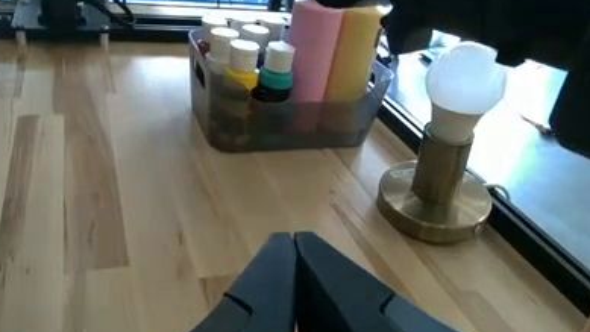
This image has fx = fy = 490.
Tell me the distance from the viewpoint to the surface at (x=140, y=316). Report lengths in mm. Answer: Approx. 302 mm
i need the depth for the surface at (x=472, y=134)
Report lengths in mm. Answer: Approx. 402 mm
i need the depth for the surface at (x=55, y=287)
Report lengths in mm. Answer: Approx. 307 mm
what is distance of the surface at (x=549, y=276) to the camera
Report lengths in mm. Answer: Approx. 410 mm
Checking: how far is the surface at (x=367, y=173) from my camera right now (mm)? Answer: Approx. 500 mm
